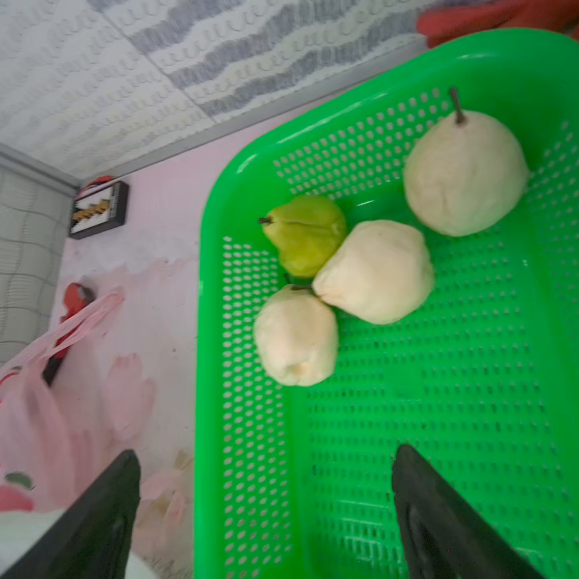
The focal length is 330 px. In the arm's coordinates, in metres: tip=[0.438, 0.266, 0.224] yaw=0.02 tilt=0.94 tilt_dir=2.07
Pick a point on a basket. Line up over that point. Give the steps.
Basket: pixel (556, 379)
Where the gripper would land: (403, 427)
Gap right in the image ≈ 0.097 m
Gap up in the image ≈ 0.031 m
Image right, in the arm's axes = (cos(yaw), sin(yaw)) = (cos(0.02), sin(0.02)) = (1.000, 0.020)
Image up, in the arm's axes = (-sin(yaw), cos(yaw)) = (-0.020, 1.000)
Move = gap right × image right + gap up × image up = 0.097 × (1.000, 0.020) + 0.031 × (-0.020, 1.000) = (0.096, 0.033) m
Goal = tip + move = (0.438, 0.266) + (0.096, 0.033) = (0.534, 0.299) m
Distance to move = √(0.096² + 0.033²) = 0.102 m
Lined up before moving (within 0.02 m)? 0.102 ≥ 0.02, so no
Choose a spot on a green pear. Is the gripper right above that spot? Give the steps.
Green pear: pixel (307, 228)
Where the gripper would land: (403, 427)
Gap right in the image ≈ -0.042 m
Gap up in the image ≈ 0.141 m
Image right, in the arm's axes = (cos(yaw), sin(yaw)) = (cos(0.02), sin(0.02)) = (1.000, 0.020)
Image up, in the arm's axes = (-sin(yaw), cos(yaw)) = (-0.020, 1.000)
Move = gap right × image right + gap up × image up = -0.042 × (1.000, 0.020) + 0.141 × (-0.020, 1.000) = (-0.045, 0.140) m
Goal = tip + move = (0.438, 0.266) + (-0.045, 0.140) = (0.393, 0.406) m
Distance to move = √((-0.045)² + 0.140²) = 0.147 m
Lined up (within 0.02 m)? 0.147 ≥ 0.02, so no
